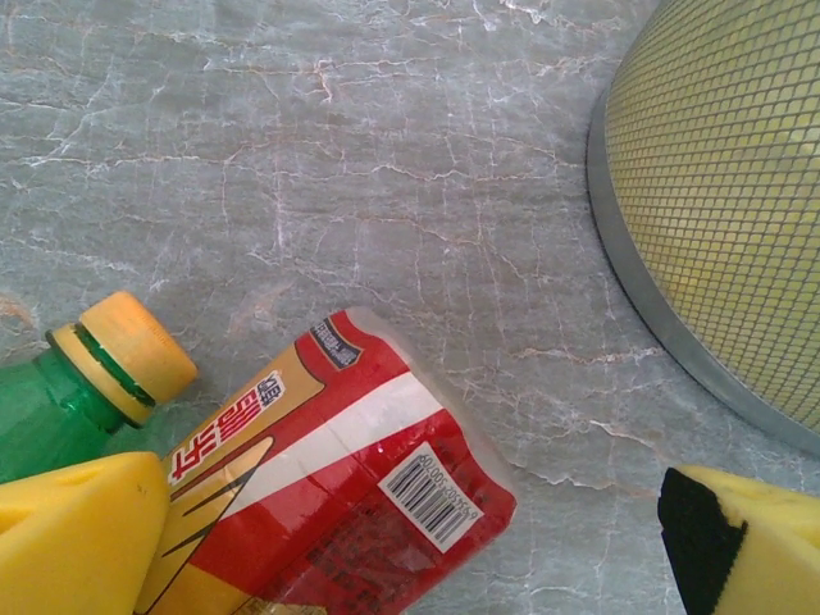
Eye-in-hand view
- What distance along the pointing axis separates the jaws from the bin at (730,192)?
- 6.9 cm
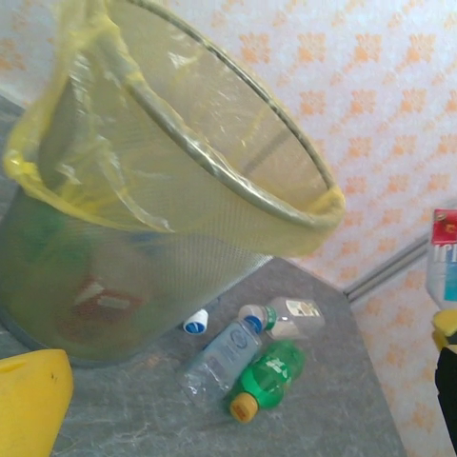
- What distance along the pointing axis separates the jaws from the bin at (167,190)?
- 14.6 cm
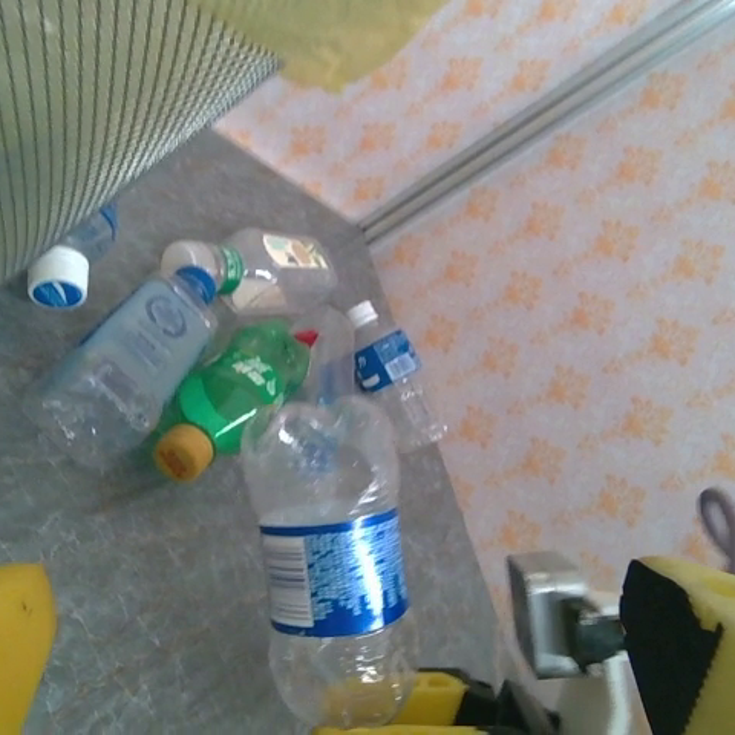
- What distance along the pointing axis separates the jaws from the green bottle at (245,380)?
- 26.9 cm
